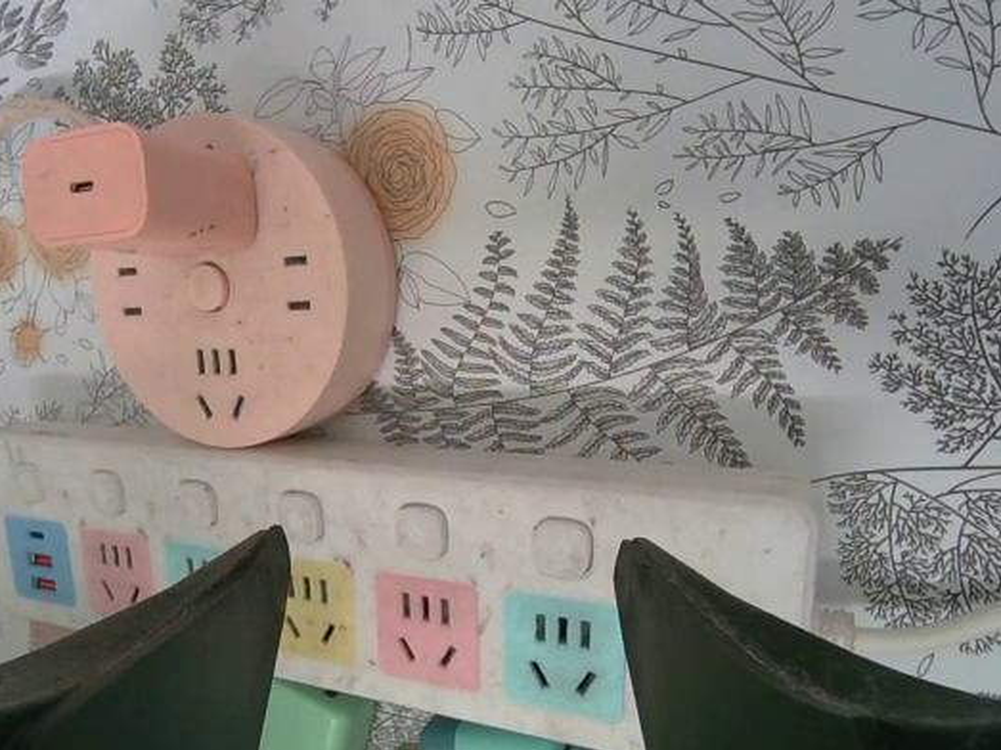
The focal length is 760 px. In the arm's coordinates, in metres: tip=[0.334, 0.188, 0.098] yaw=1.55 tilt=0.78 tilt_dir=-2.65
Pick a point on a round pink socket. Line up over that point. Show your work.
Round pink socket: at (217, 287)
Spot straight below the gripper: (544, 490)
Offset right in the image ≈ -0.104 m
Offset up in the image ≈ 0.051 m
Image right, in the arm's axes = (cos(yaw), sin(yaw)) = (cos(1.55), sin(1.55)) = (0.021, 1.000)
Image up, in the arm's axes = (-sin(yaw), cos(yaw)) = (-1.000, 0.021)
Move = offset right × image right + offset up × image up = -0.104 × (0.021, 1.000) + 0.051 × (-1.000, 0.021) = (-0.053, -0.103) m
Target = tip + move = (0.334, 0.188) + (-0.053, -0.103) = (0.281, 0.085) m
Length of the move = √((-0.053)² + (-0.103)²) = 0.116 m
Lined up to begin with (within 0.02 m)? 0.116 ≥ 0.02, so no
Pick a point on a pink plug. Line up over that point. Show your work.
Pink plug: at (111, 186)
Spot straight below the gripper: (544, 490)
Offset right in the image ≈ -0.098 m
Offset up in the image ≈ 0.075 m
Image right, in the arm's axes = (cos(yaw), sin(yaw)) = (cos(1.55), sin(1.55)) = (0.021, 1.000)
Image up, in the arm's axes = (-sin(yaw), cos(yaw)) = (-1.000, 0.021)
Move = offset right × image right + offset up × image up = -0.098 × (0.021, 1.000) + 0.075 × (-1.000, 0.021) = (-0.077, -0.096) m
Target = tip + move = (0.334, 0.188) + (-0.077, -0.096) = (0.257, 0.092) m
Length of the move = √((-0.077)² + (-0.096)²) = 0.123 m
Lined up to begin with (within 0.02 m)? 0.123 ≥ 0.02, so no
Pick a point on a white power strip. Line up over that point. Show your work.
White power strip: at (418, 527)
Spot straight below the gripper: (544, 490)
Offset right in the image ≈ -0.037 m
Offset up in the image ≈ -0.016 m
Image right, in the arm's axes = (cos(yaw), sin(yaw)) = (cos(1.55), sin(1.55)) = (0.021, 1.000)
Image up, in the arm's axes = (-sin(yaw), cos(yaw)) = (-1.000, 0.021)
Move = offset right × image right + offset up × image up = -0.037 × (0.021, 1.000) + (-0.016) × (-1.000, 0.021) = (0.015, -0.037) m
Target = tip + move = (0.334, 0.188) + (0.015, -0.037) = (0.349, 0.151) m
Length of the move = √(0.015² + (-0.037)²) = 0.040 m
Lined up to begin with (within 0.02 m)? 0.040 ≥ 0.02, so no
